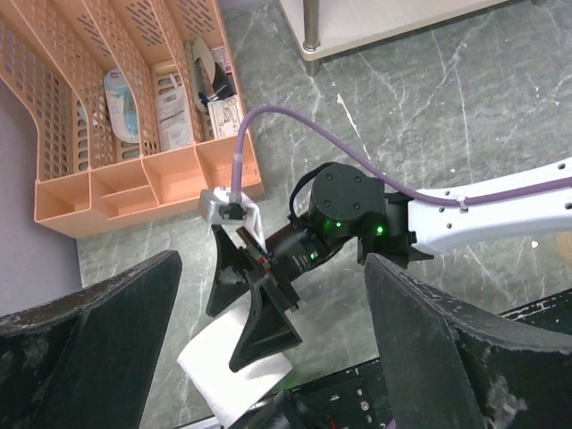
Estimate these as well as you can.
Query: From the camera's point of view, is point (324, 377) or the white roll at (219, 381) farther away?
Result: point (324, 377)
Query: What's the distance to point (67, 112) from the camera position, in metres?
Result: 0.640
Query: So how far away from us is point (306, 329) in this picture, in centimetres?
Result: 50.1
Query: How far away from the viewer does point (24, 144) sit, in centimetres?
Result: 55.3
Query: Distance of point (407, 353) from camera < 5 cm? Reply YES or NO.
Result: NO.
